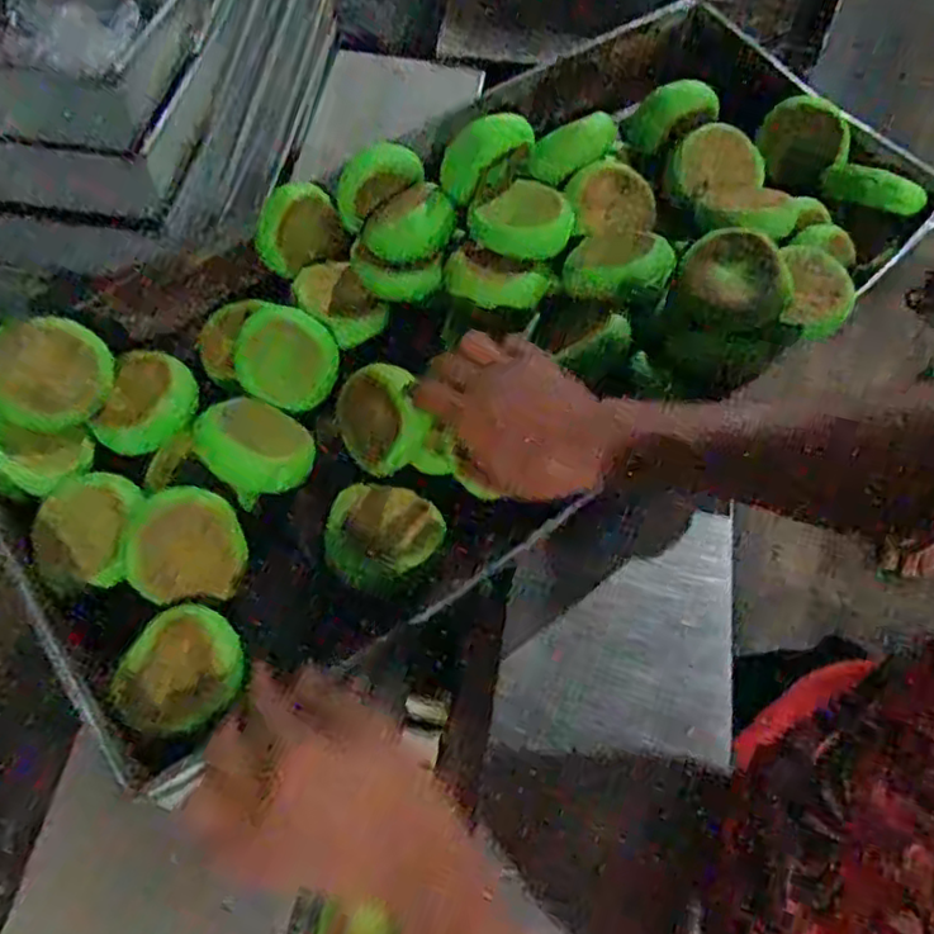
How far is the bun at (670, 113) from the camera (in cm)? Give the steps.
Edges: (625, 141), (714, 90)
Physical span: about 9.2 cm
Span in the image = sqrt((714 - 625)^2 + (141 - 90)^2) = 103 px
Focal length: about 800 px
Depth = focal length * physical span / span in the image = 800 * 9.2 / 103 = 71.5 cm
